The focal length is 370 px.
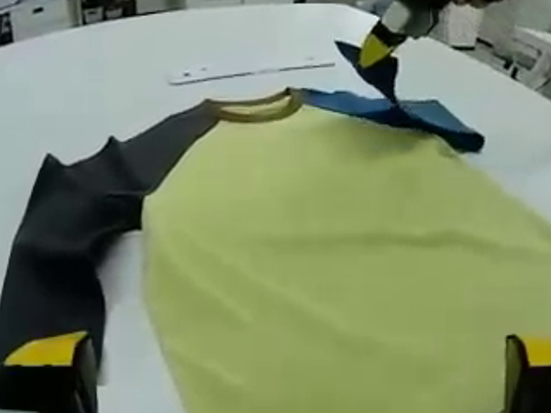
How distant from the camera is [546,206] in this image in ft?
1.09

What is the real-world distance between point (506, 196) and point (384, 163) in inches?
5.66

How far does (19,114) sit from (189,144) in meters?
0.31

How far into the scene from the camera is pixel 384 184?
340 millimetres

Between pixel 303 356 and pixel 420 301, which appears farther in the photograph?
pixel 420 301

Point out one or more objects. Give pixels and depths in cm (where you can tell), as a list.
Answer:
- yellow shirt [349, 282]: 24.9 cm
- blue sleeve [410, 113]
- dark grey sleeve [64, 239]: 24.5 cm
- brown collar [254, 106]: 45.3 cm

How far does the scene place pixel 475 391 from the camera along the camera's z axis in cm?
18.4

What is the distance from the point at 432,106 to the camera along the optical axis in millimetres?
496

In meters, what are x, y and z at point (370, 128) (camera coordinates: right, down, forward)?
(0.114, -0.093, 0.422)

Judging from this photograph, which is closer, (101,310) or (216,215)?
(101,310)

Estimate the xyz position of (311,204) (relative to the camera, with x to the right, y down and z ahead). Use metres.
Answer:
(0.031, -0.001, 0.309)

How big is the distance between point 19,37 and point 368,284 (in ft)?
7.70

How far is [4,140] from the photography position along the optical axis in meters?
0.39

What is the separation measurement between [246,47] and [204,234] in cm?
51.7

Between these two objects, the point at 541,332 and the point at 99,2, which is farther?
the point at 99,2

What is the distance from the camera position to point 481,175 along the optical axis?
0.37 m

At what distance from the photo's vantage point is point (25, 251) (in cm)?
24.0

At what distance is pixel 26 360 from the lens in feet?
0.27
